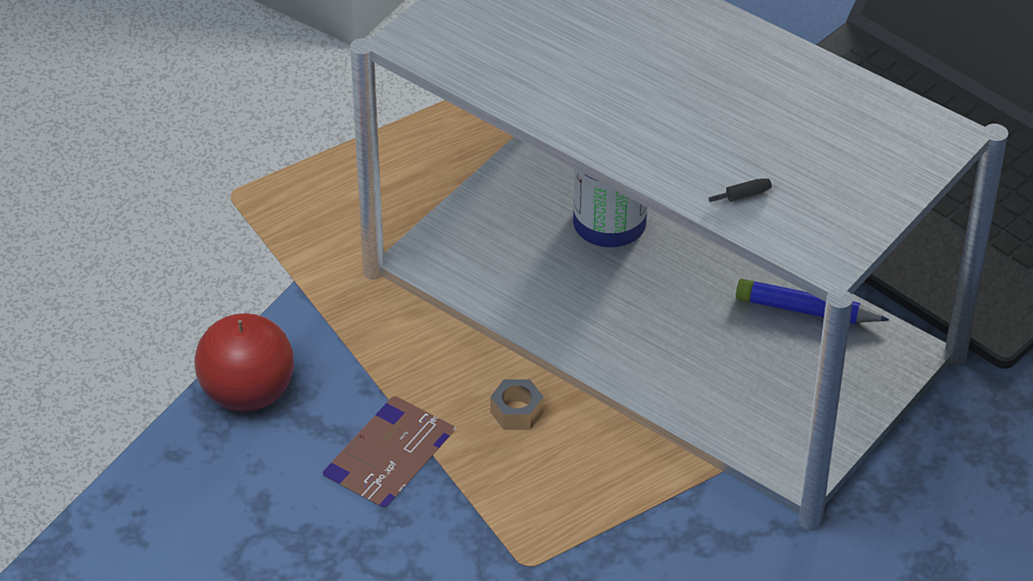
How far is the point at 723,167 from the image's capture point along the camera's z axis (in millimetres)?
1747

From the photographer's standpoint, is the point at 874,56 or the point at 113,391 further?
the point at 113,391

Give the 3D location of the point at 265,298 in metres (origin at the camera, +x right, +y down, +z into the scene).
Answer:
(-0.276, 0.009, 2.979)

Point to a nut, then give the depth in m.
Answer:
[519, 394], 1.896 m

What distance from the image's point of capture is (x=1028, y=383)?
1.915 meters

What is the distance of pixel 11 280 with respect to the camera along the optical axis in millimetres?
2997

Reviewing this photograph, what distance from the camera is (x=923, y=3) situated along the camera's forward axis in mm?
2122

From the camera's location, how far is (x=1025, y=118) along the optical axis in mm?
2079

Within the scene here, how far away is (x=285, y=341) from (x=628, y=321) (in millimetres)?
248

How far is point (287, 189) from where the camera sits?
6.710 ft

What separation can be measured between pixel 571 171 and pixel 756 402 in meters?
0.262

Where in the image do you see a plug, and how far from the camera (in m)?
(744, 190), 1.720 m

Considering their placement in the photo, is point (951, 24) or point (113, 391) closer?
point (951, 24)

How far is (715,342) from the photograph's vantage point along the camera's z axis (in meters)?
1.927

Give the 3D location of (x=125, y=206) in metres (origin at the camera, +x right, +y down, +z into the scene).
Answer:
(-0.444, -0.096, 3.077)

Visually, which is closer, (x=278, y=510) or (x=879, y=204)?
(x=879, y=204)

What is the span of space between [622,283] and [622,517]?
20.9 cm

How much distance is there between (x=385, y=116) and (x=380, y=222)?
1248 mm

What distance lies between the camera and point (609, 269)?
197.6 cm
